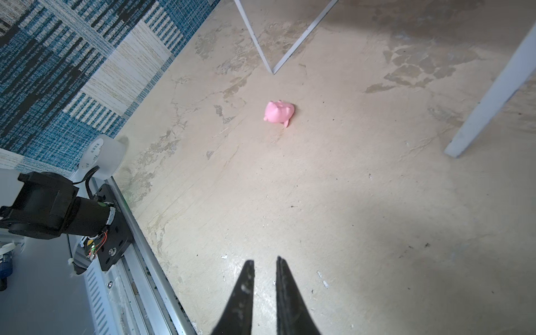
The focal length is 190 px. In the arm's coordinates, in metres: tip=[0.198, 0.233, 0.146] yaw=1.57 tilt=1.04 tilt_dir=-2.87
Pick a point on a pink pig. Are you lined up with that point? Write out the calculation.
Pink pig: at (278, 112)
Going straight down, the gripper lands at: (315, 275)
Gap right in the picture ≈ -0.018 m
Gap up in the picture ≈ 0.189 m
Picture right, in the arm's axes = (cos(yaw), sin(yaw)) = (cos(1.57), sin(1.57)) = (0.001, 1.000)
Picture up, in the arm's axes = (-sin(yaw), cos(yaw)) = (-1.000, 0.001)
Move = gap right × picture right + gap up × picture up = -0.018 × (0.001, 1.000) + 0.189 × (-1.000, 0.001) = (-0.189, -0.018) m
New position = tip + move = (0.198, 0.233) + (-0.189, -0.018) = (0.009, 0.215) m
Length of the move = √((-0.189)² + (-0.018)²) = 0.190 m
Lined up (within 0.02 m)? 0.190 ≥ 0.02, so no
